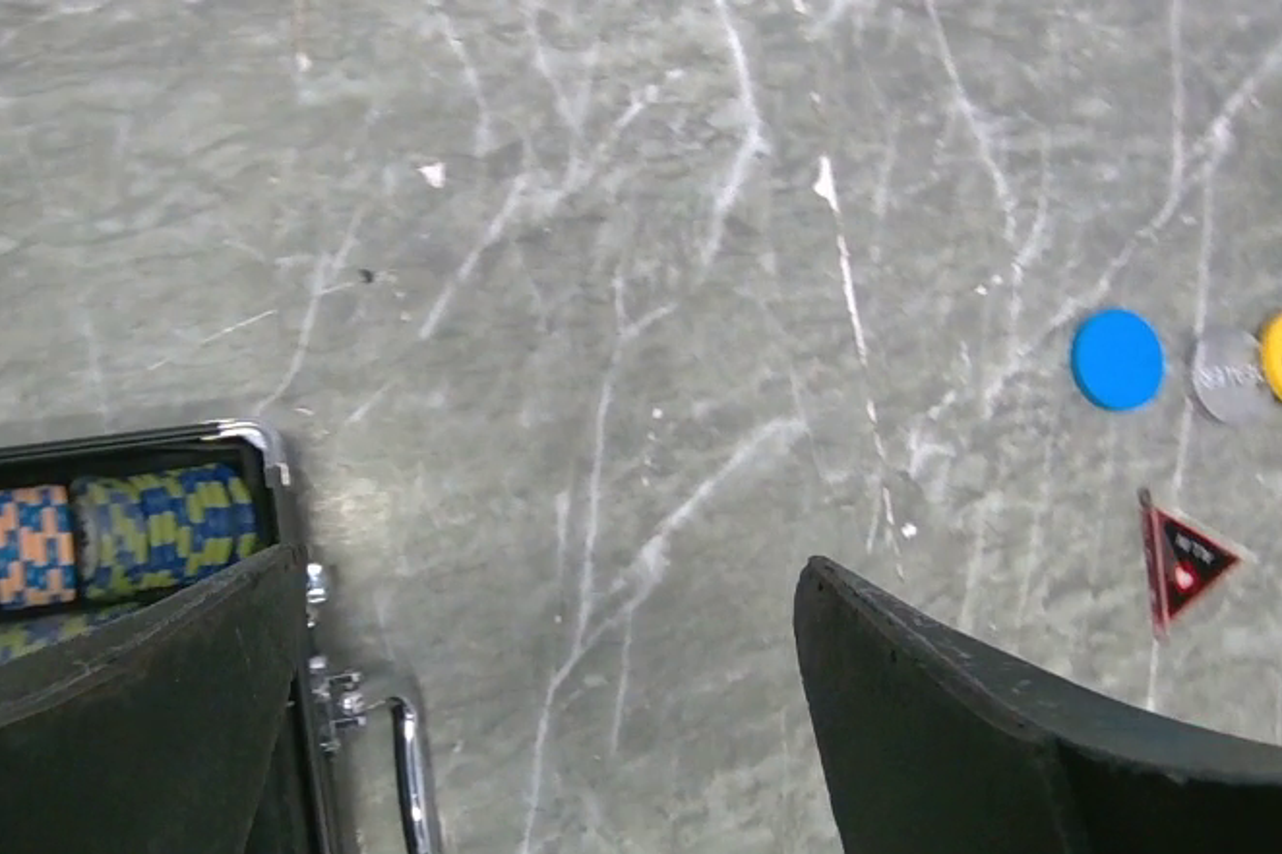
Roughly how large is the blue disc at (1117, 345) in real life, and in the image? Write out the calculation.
Actual size ≈ 5.0 cm
Edges: (1117, 308), (1117, 409)
Size in pixels = 409 - 308 = 101 px
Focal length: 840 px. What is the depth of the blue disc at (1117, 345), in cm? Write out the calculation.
Depth = focal length * actual size / size in pixels = 840 * 5.0 / 101 = 41.6 cm
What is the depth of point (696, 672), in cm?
35.0
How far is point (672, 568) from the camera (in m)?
0.35
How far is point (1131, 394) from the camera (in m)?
0.40
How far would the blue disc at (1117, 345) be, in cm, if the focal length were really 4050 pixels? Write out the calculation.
Depth = focal length * actual size / size in pixels = 4050 * 5.0 / 101 = 200.5 cm
